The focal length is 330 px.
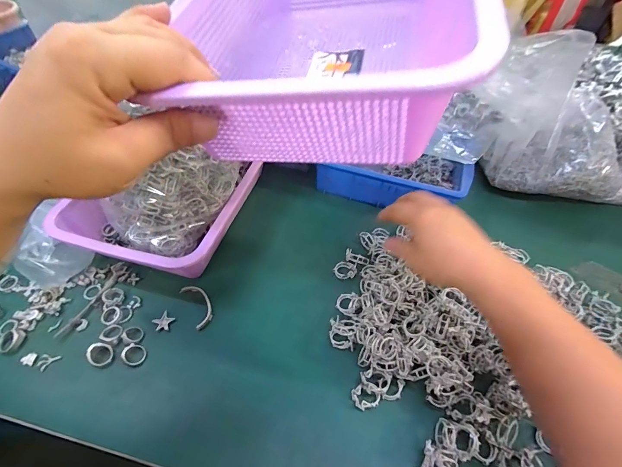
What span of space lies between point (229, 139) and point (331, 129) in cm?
6.5

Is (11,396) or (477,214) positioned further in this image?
(477,214)

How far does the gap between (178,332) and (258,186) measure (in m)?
0.274

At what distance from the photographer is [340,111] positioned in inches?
6.24

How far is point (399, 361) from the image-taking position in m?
0.346

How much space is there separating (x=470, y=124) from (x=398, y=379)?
1.684 feet

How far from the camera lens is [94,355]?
380mm

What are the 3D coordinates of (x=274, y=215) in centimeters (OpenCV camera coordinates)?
(-6.0, -3.0, 54.4)

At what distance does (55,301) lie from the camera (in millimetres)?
419

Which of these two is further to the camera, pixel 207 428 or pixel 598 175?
pixel 598 175

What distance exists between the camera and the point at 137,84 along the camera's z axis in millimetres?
149

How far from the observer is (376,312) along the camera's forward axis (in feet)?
1.241

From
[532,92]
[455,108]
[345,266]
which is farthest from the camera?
[455,108]

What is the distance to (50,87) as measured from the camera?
0.134m

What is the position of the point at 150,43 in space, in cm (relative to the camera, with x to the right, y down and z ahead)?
(-7.1, -8.4, 14.5)

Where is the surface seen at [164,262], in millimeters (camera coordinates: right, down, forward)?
(-170, 34, 380)

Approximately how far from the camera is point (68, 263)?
45.1 centimetres

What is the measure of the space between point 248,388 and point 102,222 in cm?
31.0

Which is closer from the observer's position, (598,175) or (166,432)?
(166,432)

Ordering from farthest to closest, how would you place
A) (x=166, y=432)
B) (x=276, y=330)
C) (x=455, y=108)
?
(x=455, y=108) > (x=276, y=330) > (x=166, y=432)

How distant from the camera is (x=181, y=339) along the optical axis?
15.67 inches

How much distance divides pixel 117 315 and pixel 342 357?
28.5 cm

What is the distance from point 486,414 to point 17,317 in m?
0.541
